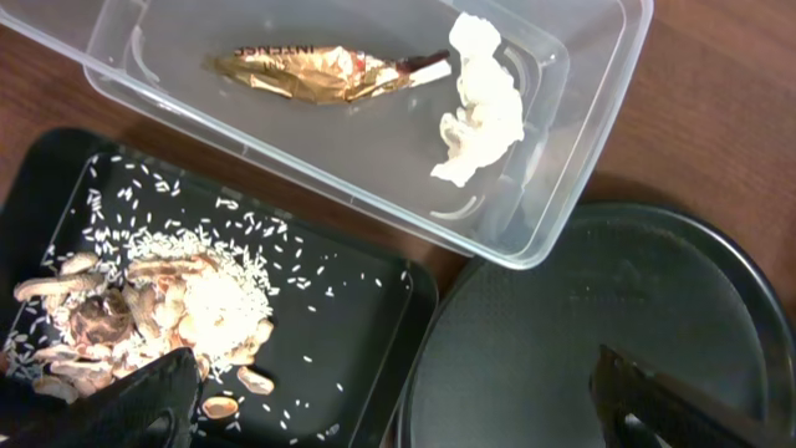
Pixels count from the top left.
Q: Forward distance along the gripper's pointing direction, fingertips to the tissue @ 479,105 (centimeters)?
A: 21.1 cm
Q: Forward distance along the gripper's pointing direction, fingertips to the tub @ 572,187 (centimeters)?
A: 14.3 cm
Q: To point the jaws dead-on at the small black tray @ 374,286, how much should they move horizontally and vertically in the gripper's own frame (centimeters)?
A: 1.8 cm left, 10.9 cm down
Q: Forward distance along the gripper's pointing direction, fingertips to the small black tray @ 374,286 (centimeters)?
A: 19.0 cm
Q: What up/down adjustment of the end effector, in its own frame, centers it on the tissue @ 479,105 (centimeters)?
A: 2.5 cm up
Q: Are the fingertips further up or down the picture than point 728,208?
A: Down
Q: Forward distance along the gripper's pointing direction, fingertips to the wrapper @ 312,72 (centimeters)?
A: 22.5 cm
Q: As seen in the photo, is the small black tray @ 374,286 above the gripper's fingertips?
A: Yes
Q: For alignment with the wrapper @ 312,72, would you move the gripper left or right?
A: Left
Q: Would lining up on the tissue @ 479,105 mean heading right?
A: Yes
